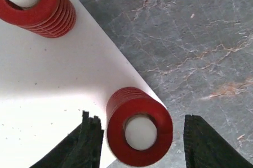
| forward TCP travel left to the white base plate at (24, 86) | 4.8 centimetres |
| the white base plate at (24, 86) side relative to gripper (left/right) | left |
